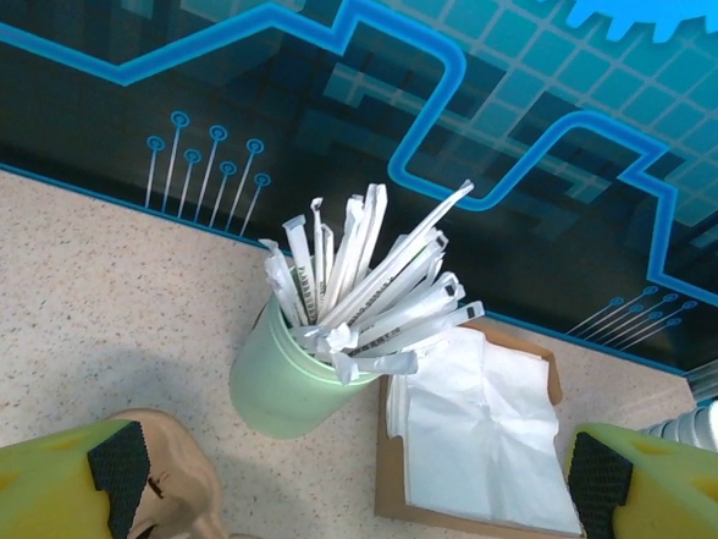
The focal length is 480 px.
From the viewpoint of this photo, the point at <608, 499> is 8 centimeters away.
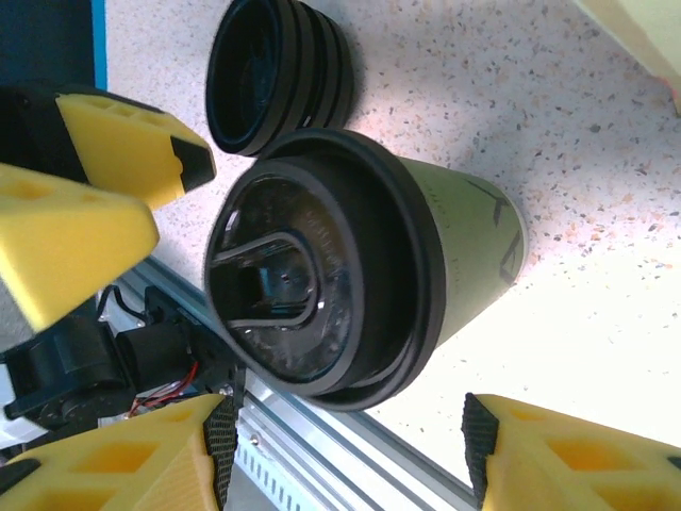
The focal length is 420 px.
From the viewpoint of this photo, the point at <79, 160> is 17 centimeters away.
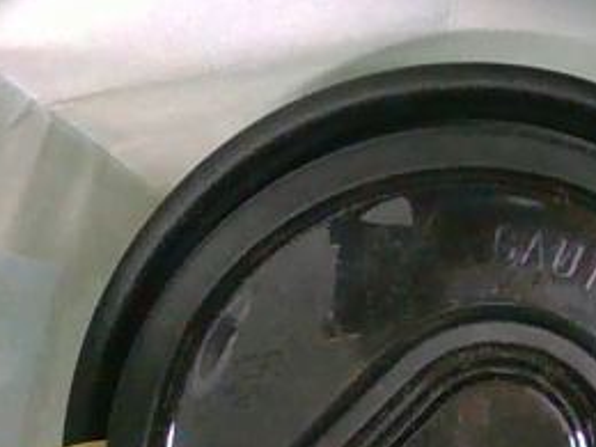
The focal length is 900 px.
From the viewpoint of this photo, the point at <576, 205> is 9 centimeters away.
